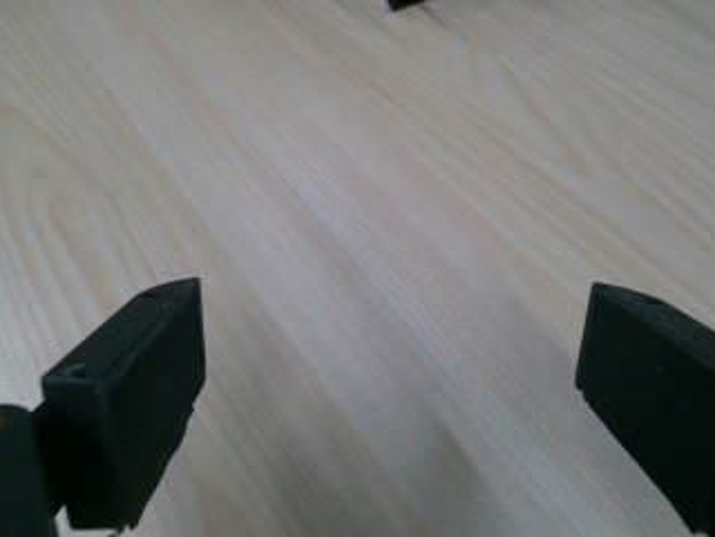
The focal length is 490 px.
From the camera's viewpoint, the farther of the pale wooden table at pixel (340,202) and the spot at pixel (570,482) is the pale wooden table at pixel (340,202).
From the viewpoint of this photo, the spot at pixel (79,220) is 15.4 cm away.
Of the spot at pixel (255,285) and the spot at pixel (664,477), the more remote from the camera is the spot at pixel (255,285).
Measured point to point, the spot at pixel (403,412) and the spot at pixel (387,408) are 0.4 cm apart.
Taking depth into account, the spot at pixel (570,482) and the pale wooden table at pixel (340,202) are 10.9 cm apart.
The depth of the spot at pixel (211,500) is 11.8 cm.
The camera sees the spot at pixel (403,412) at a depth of 13.5 cm.
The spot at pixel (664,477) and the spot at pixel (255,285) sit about 11.1 cm from each other.
